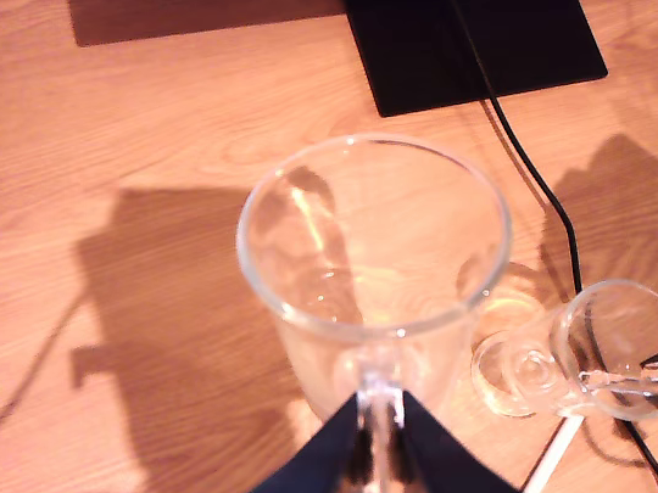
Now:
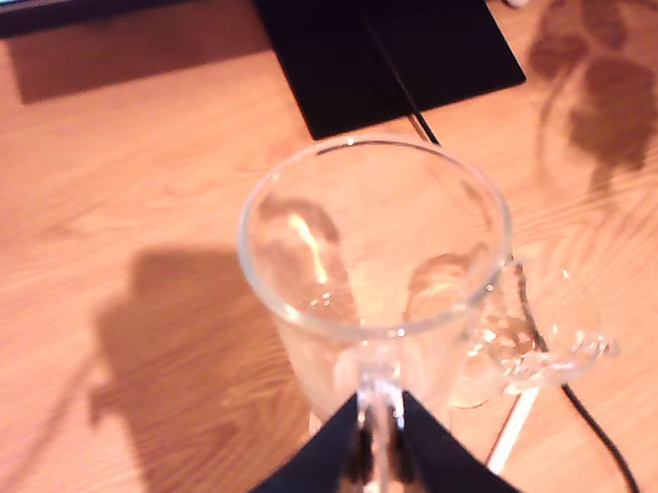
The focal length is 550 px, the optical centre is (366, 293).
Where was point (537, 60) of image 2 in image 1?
[621, 53]
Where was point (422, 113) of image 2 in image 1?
[498, 99]
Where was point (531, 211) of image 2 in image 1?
[599, 216]
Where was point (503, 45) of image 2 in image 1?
[588, 35]
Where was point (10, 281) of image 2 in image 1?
[55, 237]
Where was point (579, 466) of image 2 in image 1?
[623, 488]
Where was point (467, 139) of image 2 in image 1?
[540, 132]
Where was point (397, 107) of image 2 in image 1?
[471, 91]
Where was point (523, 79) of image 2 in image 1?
[605, 73]
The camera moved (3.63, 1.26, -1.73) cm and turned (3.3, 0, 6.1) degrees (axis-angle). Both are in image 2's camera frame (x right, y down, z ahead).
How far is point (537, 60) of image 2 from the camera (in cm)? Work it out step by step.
Same point in image 1: (621, 53)
Lens distortion: small
Without the rotation = (621, 53) rotated by (-3.3, 0, -6.1) degrees = (590, 65)
Disparity in x = 590 − 537 = 53 px
Pixels from centre = 590 − 366 = 224 px
Depth = (focal length × move right − pixels from centre × move ahead) ÷ disparity = (550 × 3.63 − 224 × (-1.73)) ÷ 53 = (1996.5 − (-387.52)) ÷ 53 = 2384.02 ÷ 53 = 45.0 cm
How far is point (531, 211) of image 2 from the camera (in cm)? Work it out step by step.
Same point in image 1: (599, 216)
Lens distortion: small
Without the rotation = (599, 216) rotated by (-3.3, 0, -6.1) degrees = (589, 224)
Disparity in x = 589 − 531 = 58 px
Pixels from centre = 589 − 366 = 223 px
Depth = (focal length × move right − pixels from centre × move ahead) ÷ disparity = (550 × 3.63 − 223 × (-1.73)) ÷ 58 = (1996.5 − (-385.79)) ÷ 58 = 2382.29 ÷ 58 = 41.1 cm
